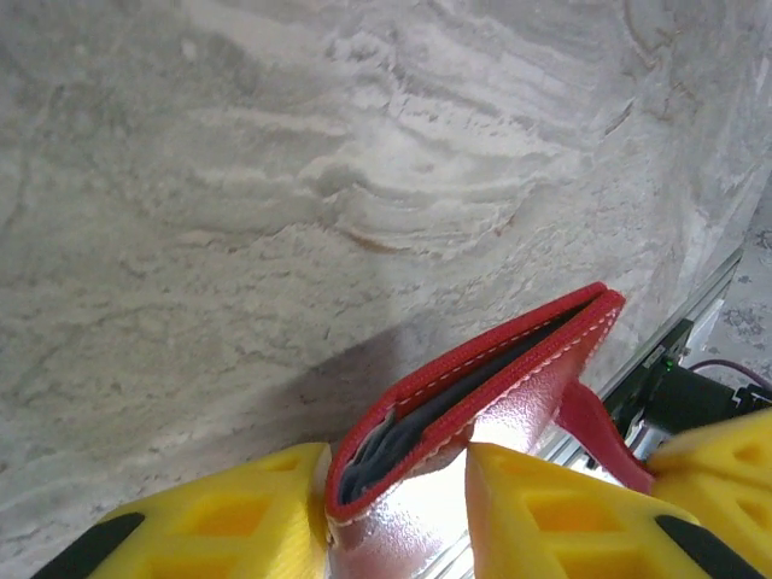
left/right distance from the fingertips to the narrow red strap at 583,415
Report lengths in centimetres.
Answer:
5.0 centimetres right
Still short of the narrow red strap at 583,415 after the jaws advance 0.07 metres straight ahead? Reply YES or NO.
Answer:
NO
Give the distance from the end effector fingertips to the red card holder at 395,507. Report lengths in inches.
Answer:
around 0.3 inches
